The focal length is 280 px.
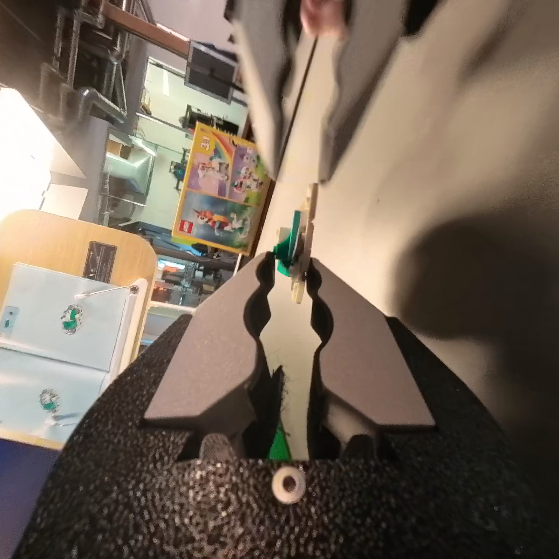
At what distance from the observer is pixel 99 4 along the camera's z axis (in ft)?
12.999

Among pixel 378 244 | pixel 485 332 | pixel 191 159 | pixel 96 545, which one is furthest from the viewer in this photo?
pixel 191 159

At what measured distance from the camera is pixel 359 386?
0.070m

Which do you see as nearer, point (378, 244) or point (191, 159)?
point (378, 244)

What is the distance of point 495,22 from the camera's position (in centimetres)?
13.0

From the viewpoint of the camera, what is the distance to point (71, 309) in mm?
421

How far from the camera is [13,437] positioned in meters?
0.423

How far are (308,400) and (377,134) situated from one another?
7.84 inches

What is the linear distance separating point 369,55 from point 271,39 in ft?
0.134

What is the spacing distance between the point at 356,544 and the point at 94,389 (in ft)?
1.595

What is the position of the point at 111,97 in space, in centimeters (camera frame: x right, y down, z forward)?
(-275.9, -301.7, 489.6)

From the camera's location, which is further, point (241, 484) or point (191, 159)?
point (191, 159)

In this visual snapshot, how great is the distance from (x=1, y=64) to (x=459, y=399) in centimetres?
489.9

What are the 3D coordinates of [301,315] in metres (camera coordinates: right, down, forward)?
(0.021, 0.033, 0.254)

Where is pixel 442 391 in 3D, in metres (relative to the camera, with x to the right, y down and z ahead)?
(0.041, 0.028, 0.068)

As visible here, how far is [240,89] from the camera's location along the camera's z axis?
6.354ft

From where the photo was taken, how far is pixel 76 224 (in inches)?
16.77

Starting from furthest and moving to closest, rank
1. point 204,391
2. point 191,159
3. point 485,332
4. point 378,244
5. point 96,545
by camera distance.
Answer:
point 191,159
point 378,244
point 485,332
point 204,391
point 96,545

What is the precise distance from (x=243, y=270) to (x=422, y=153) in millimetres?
118

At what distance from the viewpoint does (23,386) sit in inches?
16.35

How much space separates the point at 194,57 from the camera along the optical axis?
181.9cm

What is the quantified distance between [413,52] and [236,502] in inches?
9.86
